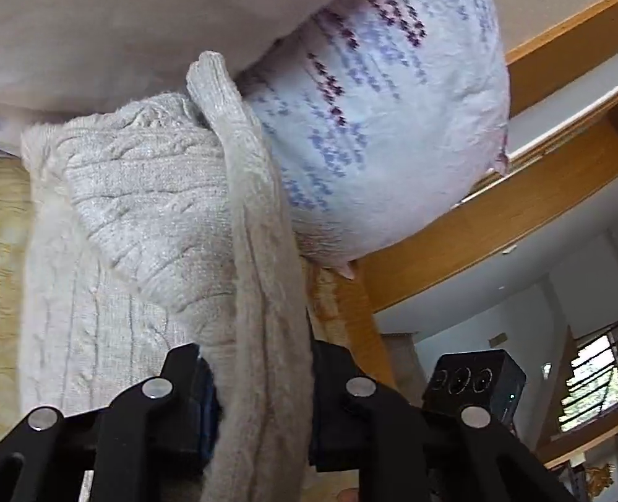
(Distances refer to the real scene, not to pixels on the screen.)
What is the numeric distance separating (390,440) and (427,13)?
0.317 metres

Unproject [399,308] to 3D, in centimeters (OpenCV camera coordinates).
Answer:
(48.5, 30.8, 197.6)

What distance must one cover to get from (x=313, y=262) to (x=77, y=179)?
0.402m

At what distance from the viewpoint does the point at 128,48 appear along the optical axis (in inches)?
5.88

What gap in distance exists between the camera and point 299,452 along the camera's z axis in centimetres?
8.1

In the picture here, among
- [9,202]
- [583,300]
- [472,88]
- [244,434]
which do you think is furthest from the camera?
[583,300]

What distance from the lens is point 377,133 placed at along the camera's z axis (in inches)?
12.81

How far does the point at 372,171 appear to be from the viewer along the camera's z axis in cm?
35.9

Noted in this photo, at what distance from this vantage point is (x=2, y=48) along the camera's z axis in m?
0.102

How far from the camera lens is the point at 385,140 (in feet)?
1.100

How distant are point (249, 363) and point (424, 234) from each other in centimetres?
186.6

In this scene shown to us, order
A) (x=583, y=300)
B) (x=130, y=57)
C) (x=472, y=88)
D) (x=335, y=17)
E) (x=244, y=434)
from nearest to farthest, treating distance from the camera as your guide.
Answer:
(x=244, y=434) → (x=130, y=57) → (x=335, y=17) → (x=472, y=88) → (x=583, y=300)

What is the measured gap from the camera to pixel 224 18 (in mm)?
166

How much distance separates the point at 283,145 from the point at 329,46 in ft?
0.302

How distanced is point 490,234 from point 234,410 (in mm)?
1842

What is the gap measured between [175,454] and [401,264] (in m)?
1.879

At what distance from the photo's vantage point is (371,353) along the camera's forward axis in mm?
642

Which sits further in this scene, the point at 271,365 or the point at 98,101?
the point at 98,101

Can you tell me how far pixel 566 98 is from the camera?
596mm

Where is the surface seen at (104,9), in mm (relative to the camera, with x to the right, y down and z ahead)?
(-85, -103, 120)

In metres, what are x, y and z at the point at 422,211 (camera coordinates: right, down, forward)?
(0.143, -0.048, 0.460)

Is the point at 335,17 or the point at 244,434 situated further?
the point at 335,17

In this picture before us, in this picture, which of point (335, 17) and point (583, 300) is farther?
point (583, 300)
